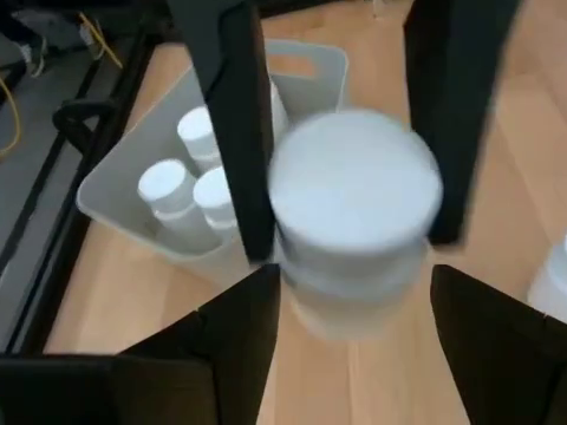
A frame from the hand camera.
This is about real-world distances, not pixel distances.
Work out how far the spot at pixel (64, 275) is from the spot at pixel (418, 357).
0.296 meters
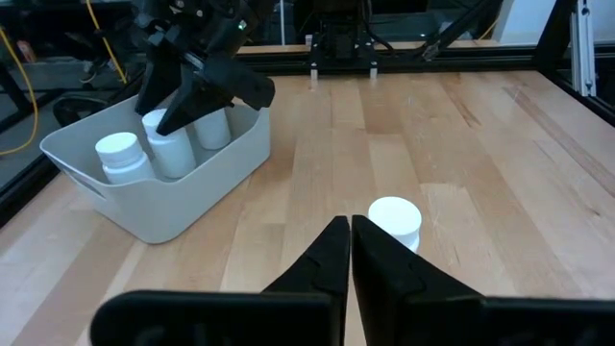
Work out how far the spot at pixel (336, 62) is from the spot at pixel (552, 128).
0.340 meters
